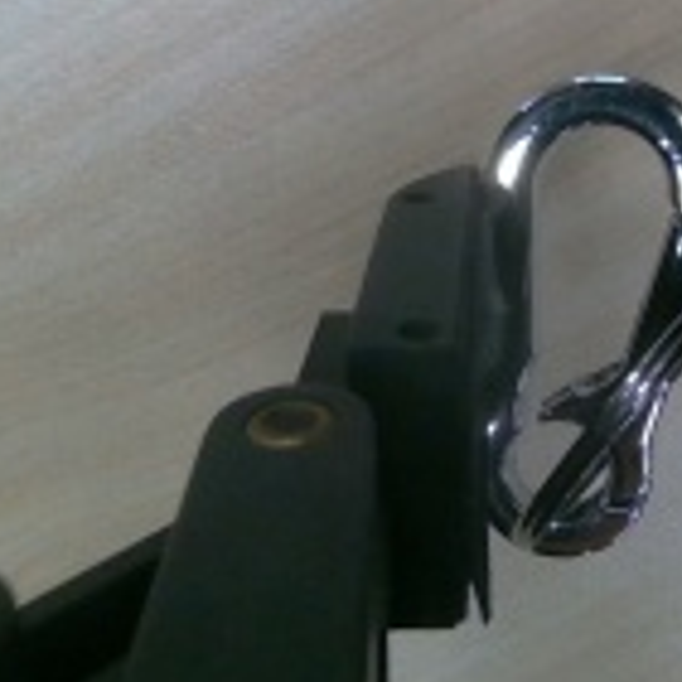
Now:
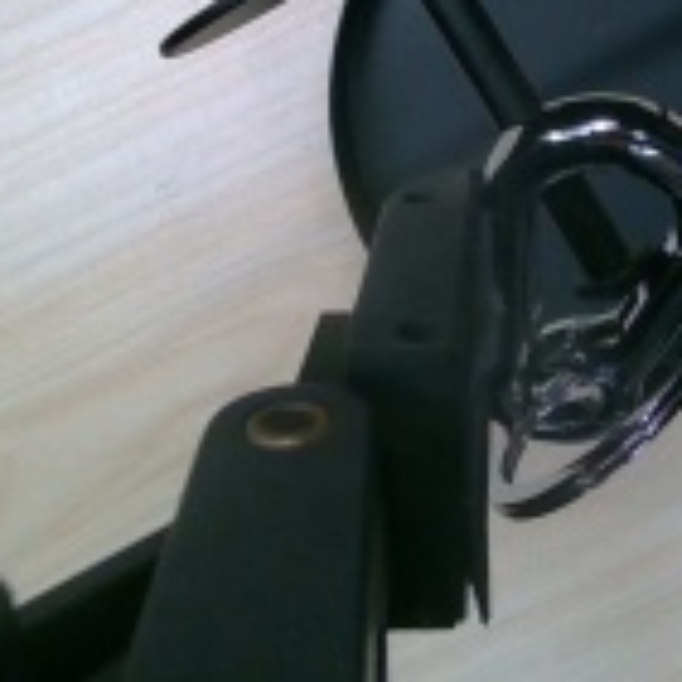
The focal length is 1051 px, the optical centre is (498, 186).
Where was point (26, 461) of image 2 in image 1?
out of view
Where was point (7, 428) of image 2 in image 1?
out of view
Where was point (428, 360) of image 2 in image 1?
on the gripper
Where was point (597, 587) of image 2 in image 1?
out of view
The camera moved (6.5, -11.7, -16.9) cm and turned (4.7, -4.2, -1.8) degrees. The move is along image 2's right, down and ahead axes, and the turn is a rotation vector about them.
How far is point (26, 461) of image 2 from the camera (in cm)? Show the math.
In image 1: out of view, so can't triangulate
Depth ≈ 29.4 cm
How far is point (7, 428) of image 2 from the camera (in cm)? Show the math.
In image 1: out of view, so can't triangulate
Depth ≈ 29.3 cm
